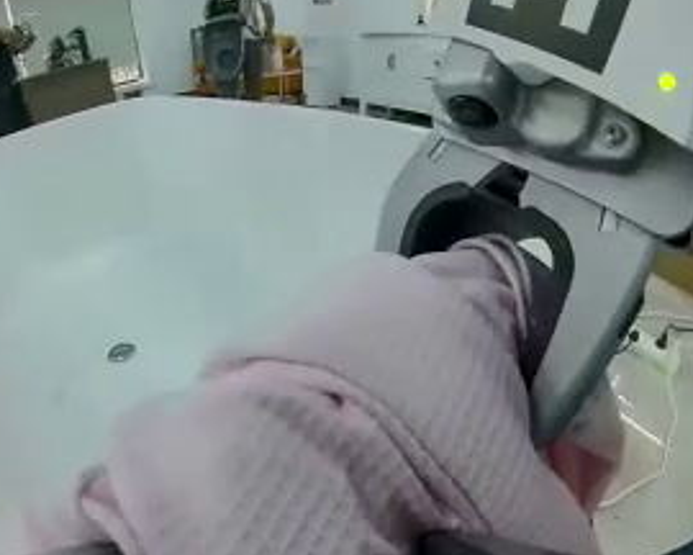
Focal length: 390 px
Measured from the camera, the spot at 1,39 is 147 centimeters away.
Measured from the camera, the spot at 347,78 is 417 centimeters away.
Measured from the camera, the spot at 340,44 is 397 centimeters away.
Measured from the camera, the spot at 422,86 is 304 centimeters away.
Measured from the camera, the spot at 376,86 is 336 centimeters away.
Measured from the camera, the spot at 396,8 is 342 centimeters away.
